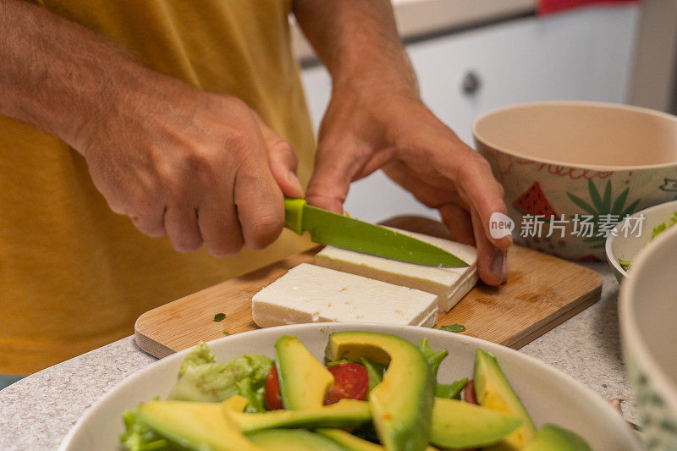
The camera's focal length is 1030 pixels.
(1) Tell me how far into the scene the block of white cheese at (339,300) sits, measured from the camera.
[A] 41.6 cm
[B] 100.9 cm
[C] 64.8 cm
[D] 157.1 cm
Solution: C
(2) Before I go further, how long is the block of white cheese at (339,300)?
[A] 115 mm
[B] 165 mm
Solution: A
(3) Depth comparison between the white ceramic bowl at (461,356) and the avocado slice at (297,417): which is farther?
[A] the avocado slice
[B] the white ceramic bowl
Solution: B
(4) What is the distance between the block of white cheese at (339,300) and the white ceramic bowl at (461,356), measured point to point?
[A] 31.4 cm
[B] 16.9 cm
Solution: B
